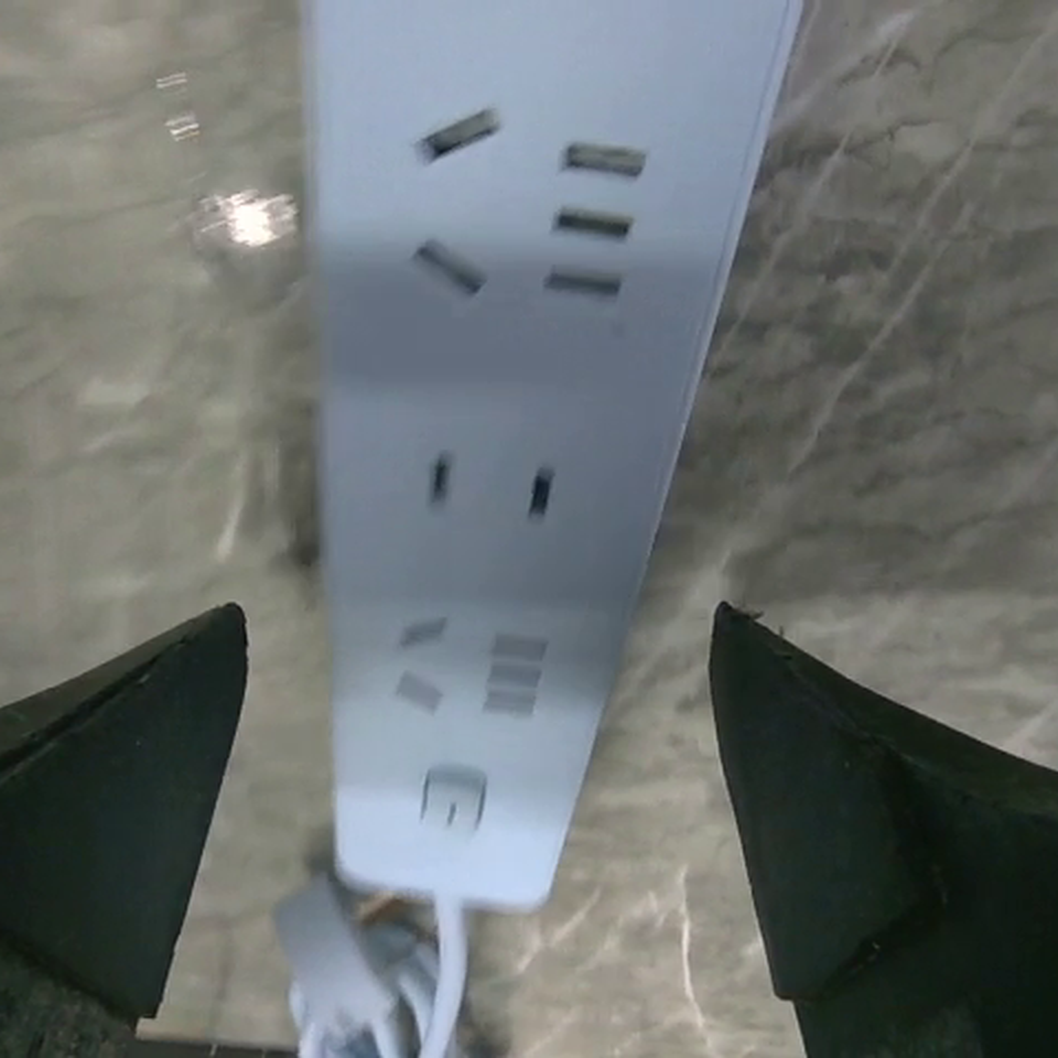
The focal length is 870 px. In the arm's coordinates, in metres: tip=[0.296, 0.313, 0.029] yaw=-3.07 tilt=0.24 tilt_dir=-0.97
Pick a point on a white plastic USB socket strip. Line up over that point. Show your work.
White plastic USB socket strip: pixel (534, 166)
Where the gripper would land: (473, 632)
Gap right in the picture ~ 0.011 m
Gap up in the picture ~ 0.082 m
Picture right, in the arm's axes = (cos(yaw), sin(yaw)) = (cos(-3.07), sin(-3.07)) = (-0.997, -0.072)
Picture up, in the arm's axes = (-sin(yaw), cos(yaw)) = (0.072, -0.997)
Move = gap right * picture right + gap up * picture up = 0.011 * (-0.997, -0.072) + 0.082 * (0.072, -0.997) = (-0.005, -0.083) m
Goal = tip + move = (0.296, 0.313) + (-0.005, -0.083) = (0.291, 0.230) m
Length of the move = sqrt((-0.005)**2 + (-0.083)**2) = 0.083 m
Lined up before the move (within 0.02 m)? 0.083 >= 0.02, so no
